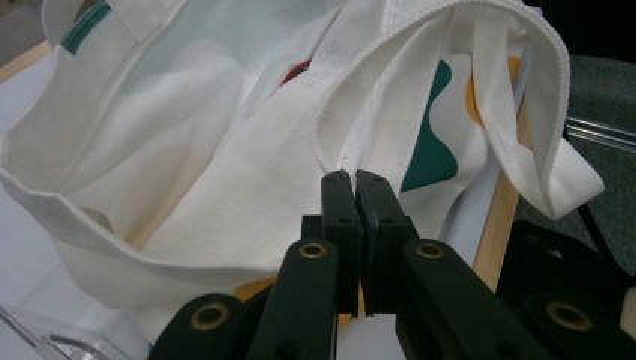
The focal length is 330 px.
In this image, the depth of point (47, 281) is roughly twenty-two centimetres.
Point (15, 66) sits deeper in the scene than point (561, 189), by twenty-five centimetres.
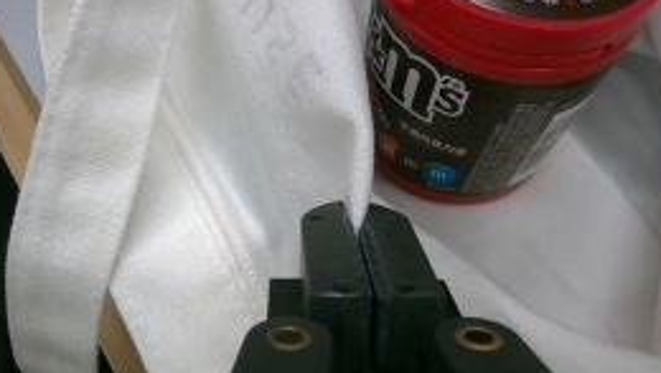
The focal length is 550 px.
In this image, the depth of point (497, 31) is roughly twelve centimetres.
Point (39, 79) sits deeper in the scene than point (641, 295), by three centimetres.
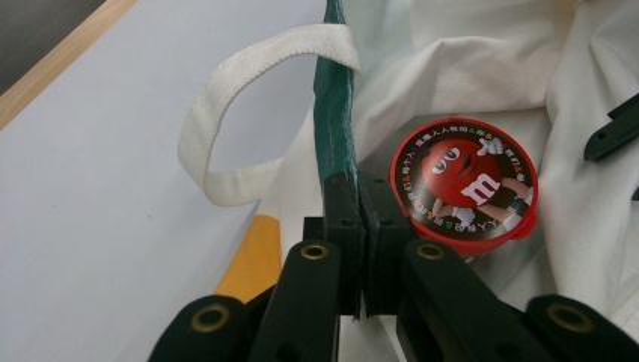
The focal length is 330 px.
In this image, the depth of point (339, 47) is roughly twelve centimetres.
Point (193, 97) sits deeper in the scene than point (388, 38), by nine centimetres.
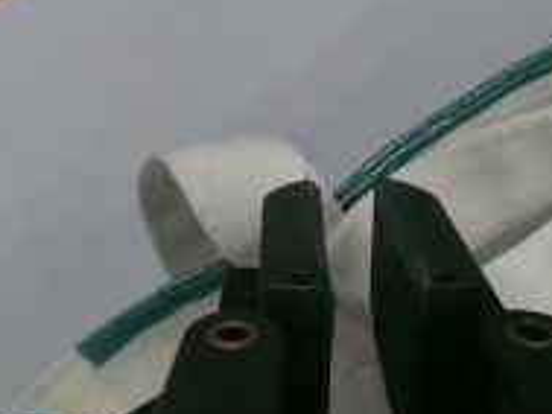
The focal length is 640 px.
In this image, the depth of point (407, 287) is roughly eight centimetres.
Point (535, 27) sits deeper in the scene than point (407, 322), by twenty centimetres.
